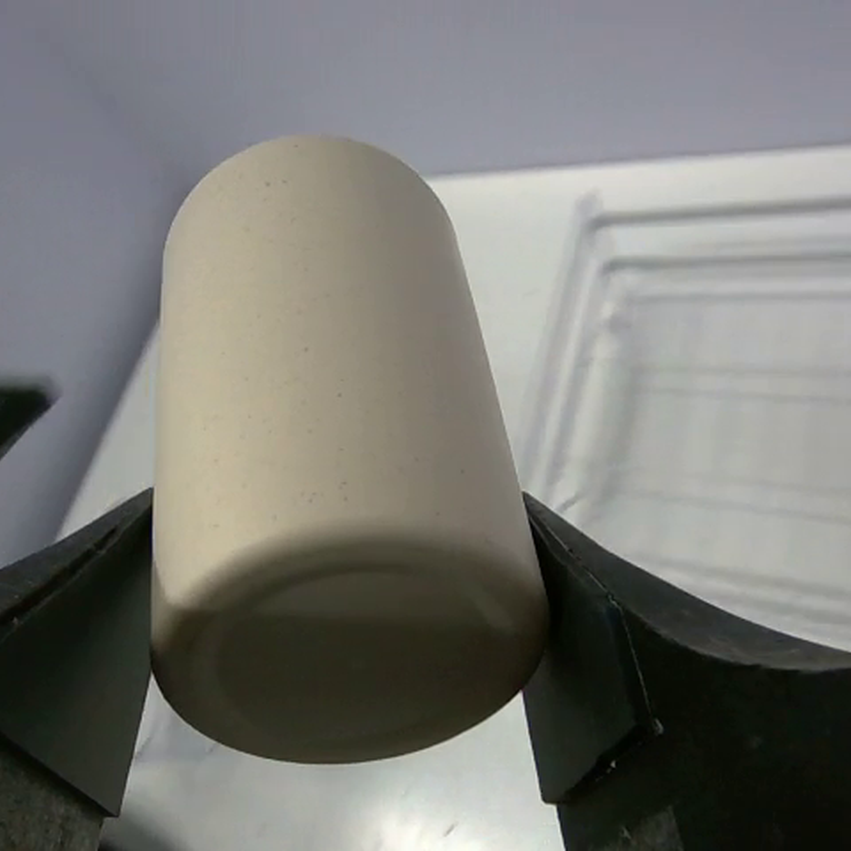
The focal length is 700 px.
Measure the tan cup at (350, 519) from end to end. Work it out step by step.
True size ≈ 12.7 cm
Edges: (350, 140), (350, 761)
Apparent size = 761 − 140 = 621 px
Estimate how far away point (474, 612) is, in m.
0.103
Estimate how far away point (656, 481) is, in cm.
51.3
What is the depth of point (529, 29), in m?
0.562
